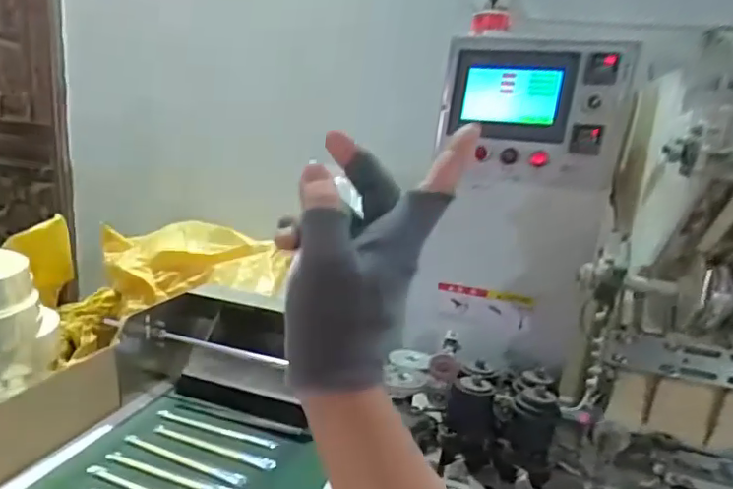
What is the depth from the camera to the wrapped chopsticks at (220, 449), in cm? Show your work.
Opposite edges: (153, 429), (276, 467)
Physical size parallel to the image plane ~ 20.6 cm
Size in pixels = sqrt((276 - 153)**2 + (467 - 429)**2) = 129 px
Focal length ~ 560 px
Distance from the camera = focal length * physical size / size in pixels = 560 * 20.6 / 129 = 89.4 cm
